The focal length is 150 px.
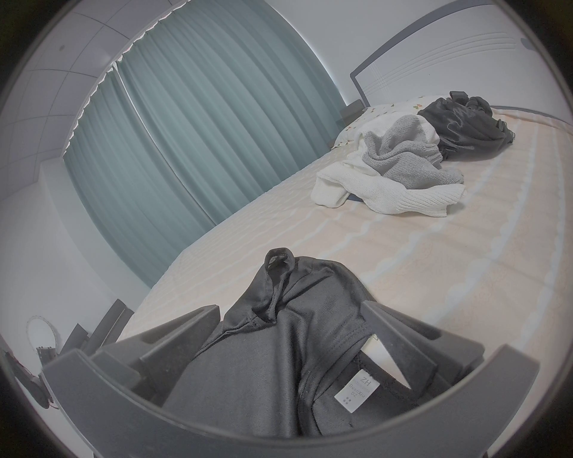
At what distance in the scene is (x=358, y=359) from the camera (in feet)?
0.31

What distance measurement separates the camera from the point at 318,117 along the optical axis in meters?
1.23

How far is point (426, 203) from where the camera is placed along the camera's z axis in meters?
0.15

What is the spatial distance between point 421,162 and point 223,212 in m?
1.53

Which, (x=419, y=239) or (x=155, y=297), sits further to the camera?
(x=155, y=297)

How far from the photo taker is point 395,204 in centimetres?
18.7

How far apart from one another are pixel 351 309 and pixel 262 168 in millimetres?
1387

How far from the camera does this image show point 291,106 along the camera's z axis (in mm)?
1148

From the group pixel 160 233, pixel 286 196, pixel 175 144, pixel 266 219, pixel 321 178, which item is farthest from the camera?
pixel 160 233

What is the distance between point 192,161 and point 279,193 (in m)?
1.04

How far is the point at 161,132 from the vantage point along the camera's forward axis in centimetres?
106.2

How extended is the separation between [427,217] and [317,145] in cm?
140.4

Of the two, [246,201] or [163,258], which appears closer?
[246,201]

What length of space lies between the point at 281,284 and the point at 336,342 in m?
0.10

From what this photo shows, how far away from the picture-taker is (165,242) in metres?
1.53

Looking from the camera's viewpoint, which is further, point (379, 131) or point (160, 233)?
point (160, 233)

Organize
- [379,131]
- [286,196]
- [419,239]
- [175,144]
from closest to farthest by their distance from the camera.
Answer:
[419,239]
[379,131]
[286,196]
[175,144]

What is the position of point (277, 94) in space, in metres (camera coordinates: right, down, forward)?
(-0.070, -1.173, 1.077)

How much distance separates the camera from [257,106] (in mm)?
1106

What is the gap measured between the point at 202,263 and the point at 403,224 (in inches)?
25.32

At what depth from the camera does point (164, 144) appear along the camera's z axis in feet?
3.67

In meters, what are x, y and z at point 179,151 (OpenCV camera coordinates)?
(-0.998, -0.720, 1.173)

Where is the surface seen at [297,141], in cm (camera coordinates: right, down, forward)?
(9.9, -78.6, 126.9)
